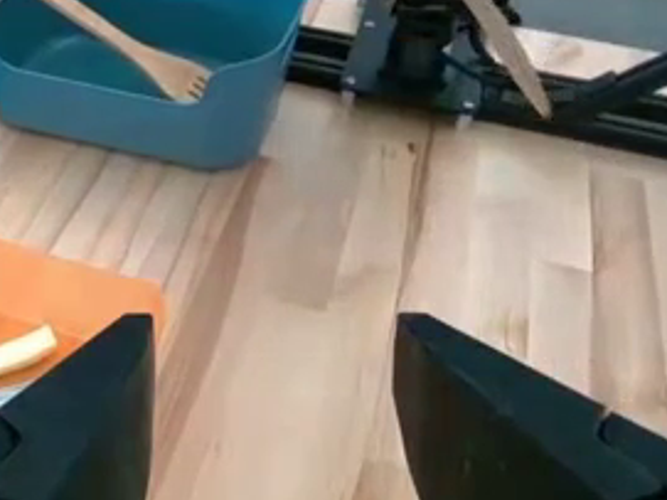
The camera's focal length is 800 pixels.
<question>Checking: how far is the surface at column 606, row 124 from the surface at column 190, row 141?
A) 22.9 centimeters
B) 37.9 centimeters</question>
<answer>B</answer>
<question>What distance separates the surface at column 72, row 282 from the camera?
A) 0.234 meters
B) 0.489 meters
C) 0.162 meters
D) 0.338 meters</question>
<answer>B</answer>
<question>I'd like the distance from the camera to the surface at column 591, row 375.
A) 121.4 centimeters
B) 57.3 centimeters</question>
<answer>B</answer>
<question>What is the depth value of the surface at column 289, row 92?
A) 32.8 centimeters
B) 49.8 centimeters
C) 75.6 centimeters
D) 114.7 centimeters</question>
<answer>C</answer>
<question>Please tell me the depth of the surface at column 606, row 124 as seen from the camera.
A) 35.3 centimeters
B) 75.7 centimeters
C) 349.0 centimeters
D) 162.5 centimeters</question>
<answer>B</answer>
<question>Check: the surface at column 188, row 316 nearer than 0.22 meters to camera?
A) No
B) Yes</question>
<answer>A</answer>
